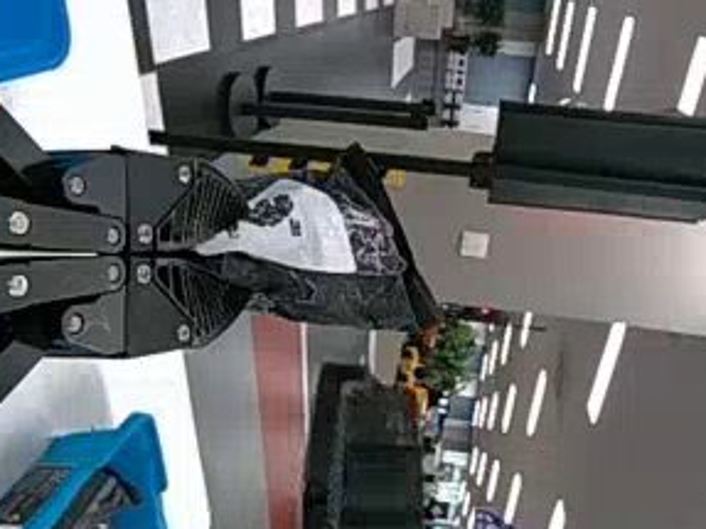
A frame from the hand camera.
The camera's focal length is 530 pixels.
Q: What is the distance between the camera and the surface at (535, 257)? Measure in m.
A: roughly 2.49 meters
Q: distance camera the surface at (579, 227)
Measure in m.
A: roughly 2.37 meters
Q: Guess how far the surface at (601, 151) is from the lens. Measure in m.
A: roughly 1.55 meters
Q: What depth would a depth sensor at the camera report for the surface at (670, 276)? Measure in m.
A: roughly 2.35 meters
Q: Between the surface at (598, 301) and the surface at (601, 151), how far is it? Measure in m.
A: roughly 1.18 meters
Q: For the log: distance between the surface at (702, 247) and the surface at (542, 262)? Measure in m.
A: roughly 0.72 meters
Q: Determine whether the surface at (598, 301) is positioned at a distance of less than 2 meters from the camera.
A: no
